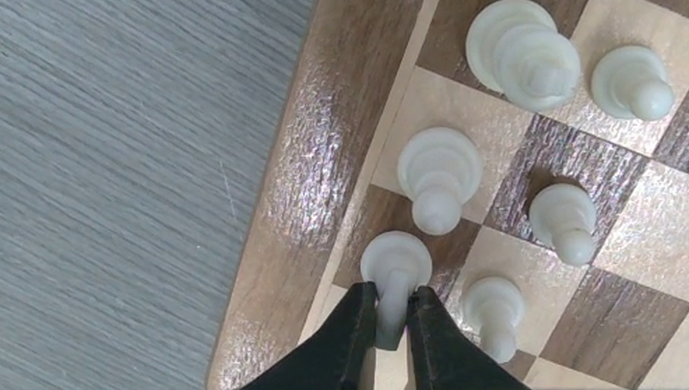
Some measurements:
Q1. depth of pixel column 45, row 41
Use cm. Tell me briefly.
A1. The depth of pixel column 45, row 41 is 17.5cm.

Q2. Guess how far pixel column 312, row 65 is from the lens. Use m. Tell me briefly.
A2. The estimated depth of pixel column 312, row 65 from the camera is 0.142m.

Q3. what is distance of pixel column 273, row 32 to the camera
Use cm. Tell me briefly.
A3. The depth of pixel column 273, row 32 is 16.5cm.

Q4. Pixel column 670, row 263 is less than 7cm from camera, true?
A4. no

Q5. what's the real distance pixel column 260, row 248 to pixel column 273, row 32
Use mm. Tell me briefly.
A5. The distance from pixel column 260, row 248 to pixel column 273, row 32 is 57mm.

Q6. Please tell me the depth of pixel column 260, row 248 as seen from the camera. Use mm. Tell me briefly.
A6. The camera sees pixel column 260, row 248 at a depth of 161mm.

